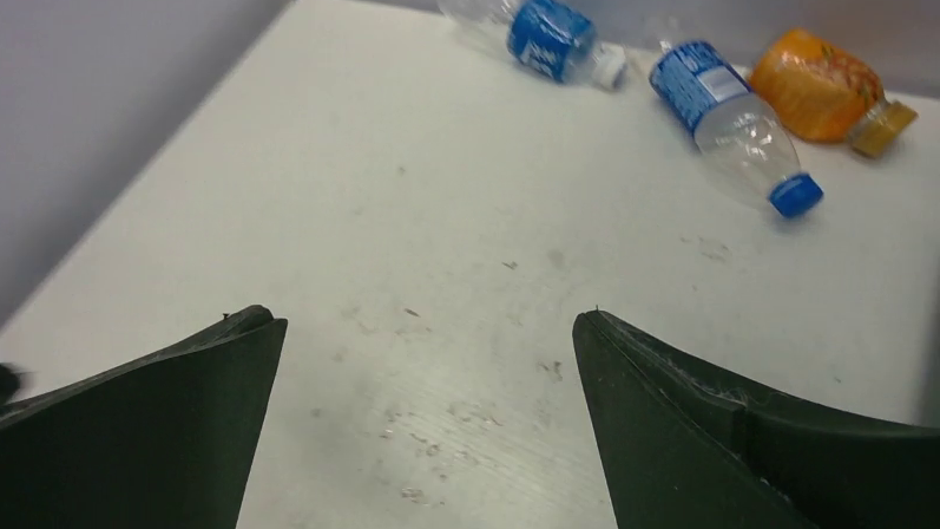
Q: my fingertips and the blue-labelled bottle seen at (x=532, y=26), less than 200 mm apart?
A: nope
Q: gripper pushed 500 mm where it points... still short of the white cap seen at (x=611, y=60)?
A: nope
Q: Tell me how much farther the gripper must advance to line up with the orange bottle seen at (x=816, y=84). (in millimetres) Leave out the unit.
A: 275
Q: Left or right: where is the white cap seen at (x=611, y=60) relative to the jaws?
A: right
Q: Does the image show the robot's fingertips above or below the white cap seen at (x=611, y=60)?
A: below
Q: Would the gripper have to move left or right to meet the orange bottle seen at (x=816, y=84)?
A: right
